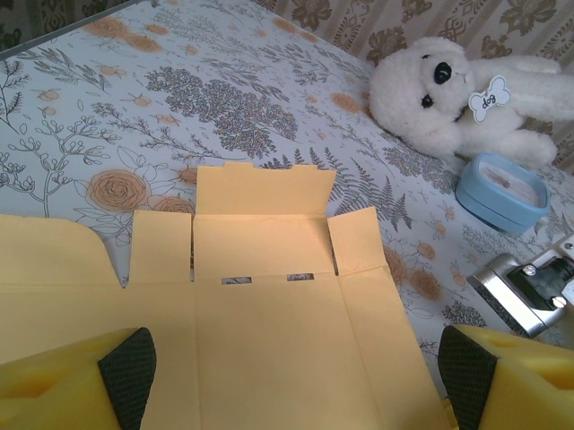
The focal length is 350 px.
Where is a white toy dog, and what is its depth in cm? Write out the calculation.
Location: (448, 98)
Edge pixels: (371, 83), (557, 121)
Span in pixels = √((557 - 371)² + (121 - 83)²) = 190 px
True span ≈ 22.2 cm
Distance from the camera = focal length × true span / span in pixels = 350 × 22.2 / 190 = 40.9 cm
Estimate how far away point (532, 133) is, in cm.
42.8
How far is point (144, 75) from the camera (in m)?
0.333
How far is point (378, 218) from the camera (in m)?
0.332
